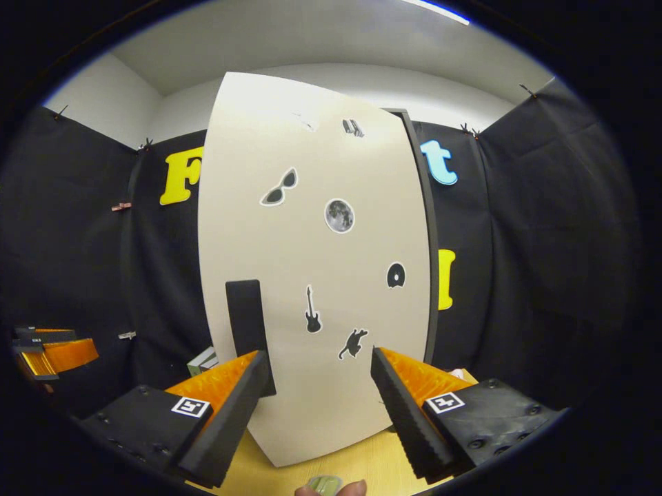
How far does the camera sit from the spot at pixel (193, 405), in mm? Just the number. 57
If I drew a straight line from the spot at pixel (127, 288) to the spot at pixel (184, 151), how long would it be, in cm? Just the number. 59.2
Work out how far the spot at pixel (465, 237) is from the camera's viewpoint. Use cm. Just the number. 86.9
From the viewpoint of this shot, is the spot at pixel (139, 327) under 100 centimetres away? yep
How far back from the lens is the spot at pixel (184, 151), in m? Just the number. 0.593
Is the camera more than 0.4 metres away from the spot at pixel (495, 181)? yep
